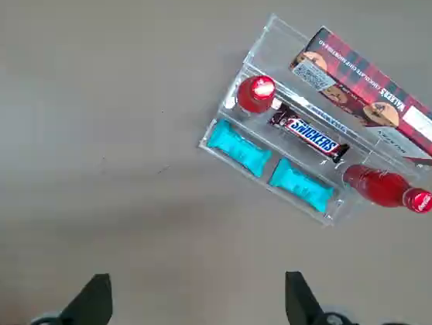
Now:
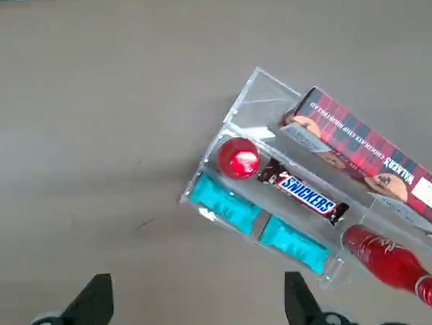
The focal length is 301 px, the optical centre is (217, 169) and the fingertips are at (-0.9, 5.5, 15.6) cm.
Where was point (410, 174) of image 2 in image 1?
[402, 102]
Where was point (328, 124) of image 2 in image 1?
[334, 59]
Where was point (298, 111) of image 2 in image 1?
[308, 48]
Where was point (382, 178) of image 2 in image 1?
[378, 106]
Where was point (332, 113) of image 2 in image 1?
[337, 50]
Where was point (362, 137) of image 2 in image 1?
[362, 71]
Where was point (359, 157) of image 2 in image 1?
[359, 87]
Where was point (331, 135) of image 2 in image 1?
[336, 68]
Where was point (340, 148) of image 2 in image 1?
[343, 80]
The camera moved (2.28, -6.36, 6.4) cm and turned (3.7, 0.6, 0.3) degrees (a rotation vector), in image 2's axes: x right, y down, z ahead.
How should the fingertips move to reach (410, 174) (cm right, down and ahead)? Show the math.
Match in image 1: (402, 102)
Lens distortion: small
With the camera's turn undone = (402, 102) rotated by (-3.7, -0.6, -0.3) degrees = (395, 122)
Shift in y = 122 - 174 = -52 px
Pixels from centre = 122 - 169 = -47 px
Depth = (focal length * move down - pixels from centre * move ahead) / shift = (301 * (-6.36) - (-47) * 6.4) / (-52) = (-1914.36 - (-300.8)) / (-52) = -1613.56 / (-52) = 31.0 cm
Right of the camera ~ 20.1 cm
Down from the camera ~ 0.5 cm
From the fingertips = (right, down, depth) - fingertips = (20.1, 0.5, 31.0) - (-0.9, 5.5, 15.6) = (21.0, -5.0, 15.4) cm
Between the fingers? no
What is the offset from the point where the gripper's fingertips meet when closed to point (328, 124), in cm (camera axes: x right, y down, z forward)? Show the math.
Match in image 1: (334, 59)
Lens distortion: small
With the camera's turn undone = (334, 59) rotated by (-3.7, -0.6, -0.3) degrees = (327, 80)
Shift in y = 80 - 124 = -44 px
Pixels from centre = 80 - 169 = -89 px
Depth = (focal length * move down - pixels from centre * move ahead) / shift = (301 * (-6.36) - (-89) * 6.4) / (-44) = (-1914.36 - (-569.6)) / (-44) = -1344.76 / (-44) = 30.6 cm
Right of the camera = (x - centre x) * depth / focal length = (328 - 217) * 30.6 / 301 = 11.3 cm
Down from the camera = (y - centre y) * depth / focal length = (124 - 169) * 30.6 / 301 = -4.6 cm
From the fingertips = (right, down, depth) - fingertips = (11.3, -4.6, 30.6) - (-0.9, 5.5, 15.6) = (12.2, -10.1, 15.0) cm
Between the fingers? no
